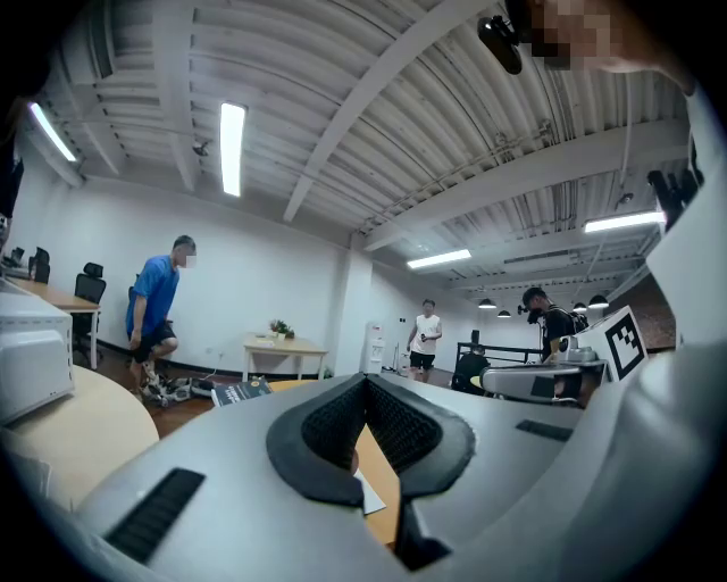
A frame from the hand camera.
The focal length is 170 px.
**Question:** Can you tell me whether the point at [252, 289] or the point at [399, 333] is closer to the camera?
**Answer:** the point at [252, 289]

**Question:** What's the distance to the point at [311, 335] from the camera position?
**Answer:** 292 cm

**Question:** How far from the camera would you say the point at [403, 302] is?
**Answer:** 432 cm

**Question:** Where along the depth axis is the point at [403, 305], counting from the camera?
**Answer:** 431 cm

